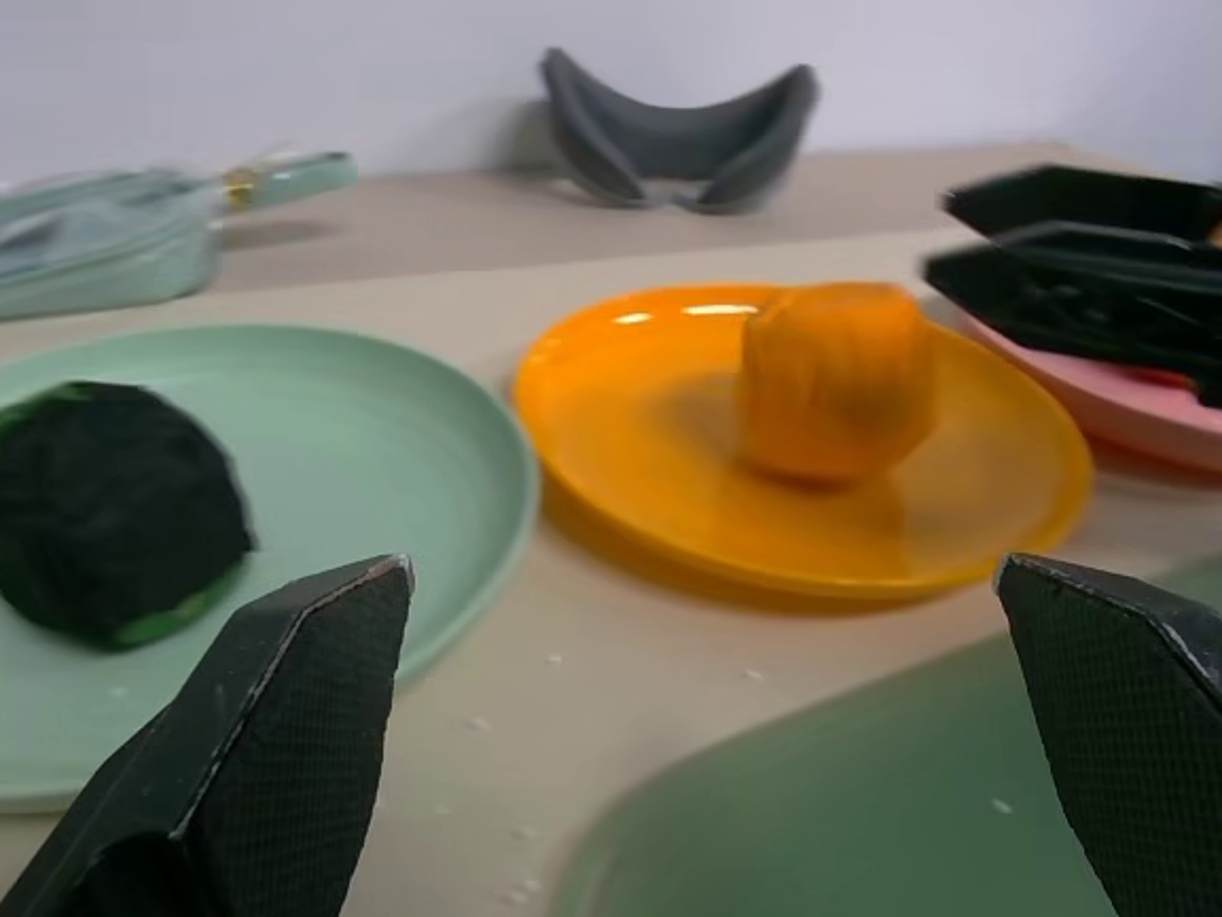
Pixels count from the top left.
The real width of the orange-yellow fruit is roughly 2.4 inches.
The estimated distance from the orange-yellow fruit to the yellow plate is 2.6 inches.
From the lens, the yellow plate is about 11.2 inches away.
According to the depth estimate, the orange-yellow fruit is 9.5 inches from the camera.
